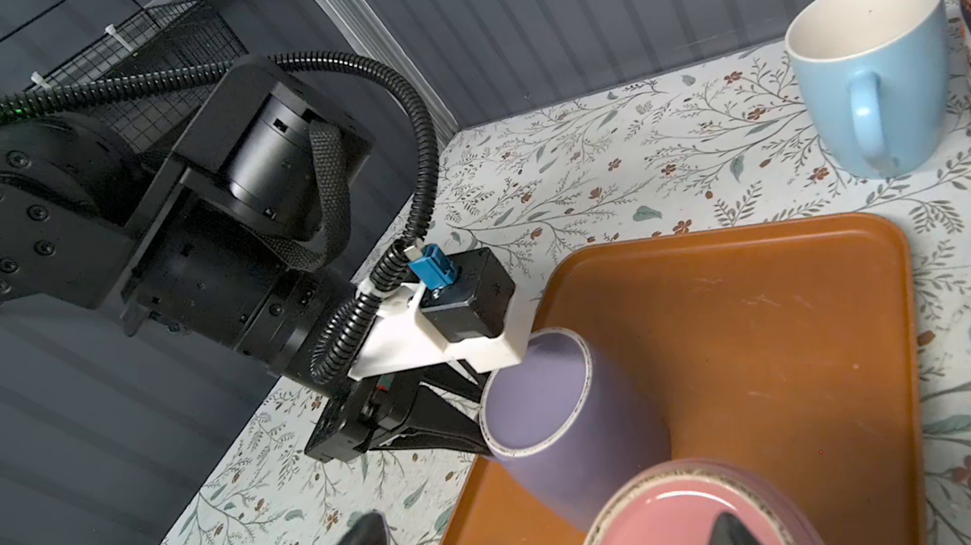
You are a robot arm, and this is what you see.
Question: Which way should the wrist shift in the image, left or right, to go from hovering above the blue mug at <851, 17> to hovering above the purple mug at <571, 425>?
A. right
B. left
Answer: B

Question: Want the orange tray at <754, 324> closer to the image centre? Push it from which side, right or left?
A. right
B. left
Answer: A

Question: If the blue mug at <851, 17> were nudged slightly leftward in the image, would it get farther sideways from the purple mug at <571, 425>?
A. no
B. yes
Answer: A

